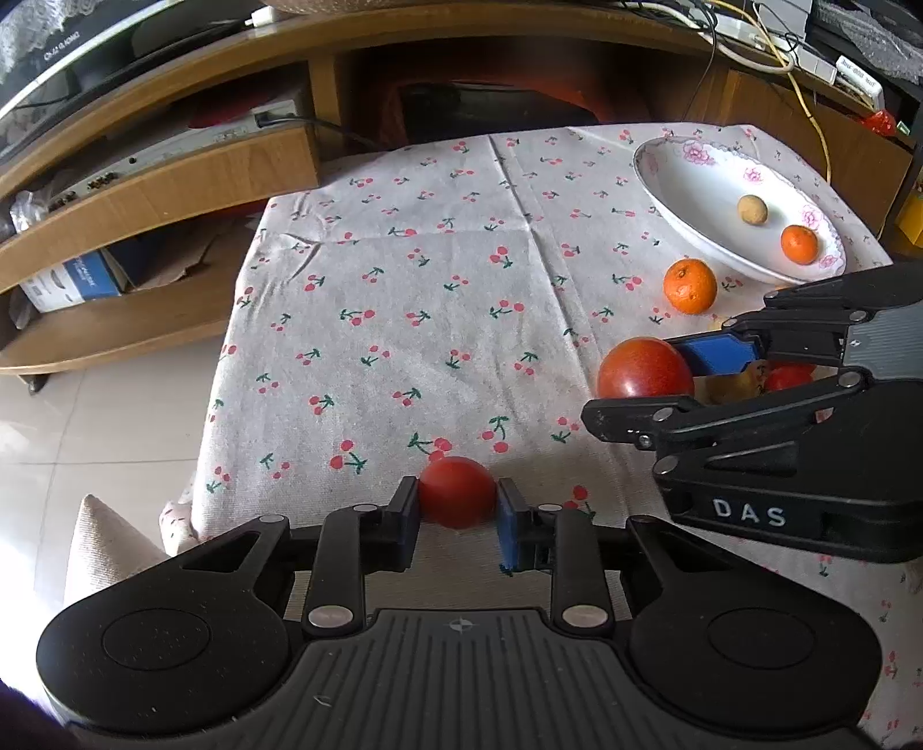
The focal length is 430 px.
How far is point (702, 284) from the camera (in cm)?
20.6
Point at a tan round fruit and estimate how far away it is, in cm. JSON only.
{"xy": [751, 209], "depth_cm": 25.3}
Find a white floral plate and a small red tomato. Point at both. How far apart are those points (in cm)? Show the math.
White floral plate: at (697, 183), depth ≈ 28.9 cm
Small red tomato: at (456, 488), depth ≈ 14.3 cm
Difference across the image ≈ 28.4 cm
Depth difference = 28.9 − 14.3 = 14.6 cm
Straight-line distance = √(difference across the image² + depth difference²) = √(28.4² + 14.6²) = 31.9 cm
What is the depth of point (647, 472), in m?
0.174
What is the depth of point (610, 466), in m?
0.177
